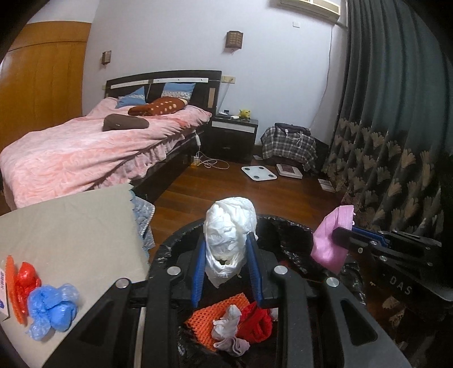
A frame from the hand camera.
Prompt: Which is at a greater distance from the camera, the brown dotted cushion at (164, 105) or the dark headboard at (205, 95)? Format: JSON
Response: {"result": "dark headboard"}

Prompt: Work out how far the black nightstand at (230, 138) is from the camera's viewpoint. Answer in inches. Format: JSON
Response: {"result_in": 69.2}

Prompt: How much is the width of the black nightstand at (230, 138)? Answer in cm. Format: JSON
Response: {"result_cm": 51.3}

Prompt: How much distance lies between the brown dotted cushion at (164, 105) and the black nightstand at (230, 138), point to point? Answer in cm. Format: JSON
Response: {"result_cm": 75.9}

